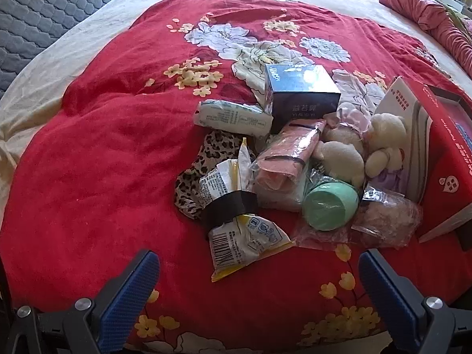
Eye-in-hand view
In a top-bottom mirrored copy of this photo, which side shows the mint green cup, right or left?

Right.

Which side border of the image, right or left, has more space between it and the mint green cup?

Left.

